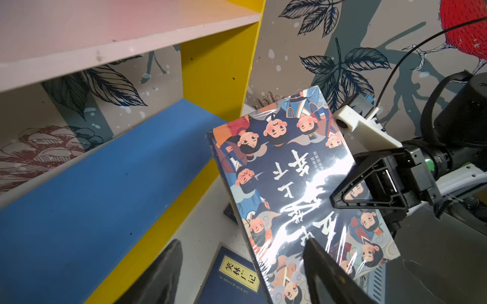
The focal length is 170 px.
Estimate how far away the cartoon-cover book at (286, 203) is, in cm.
22.1
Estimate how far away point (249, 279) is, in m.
0.384
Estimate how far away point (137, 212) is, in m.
0.305
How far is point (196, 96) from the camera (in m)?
0.516
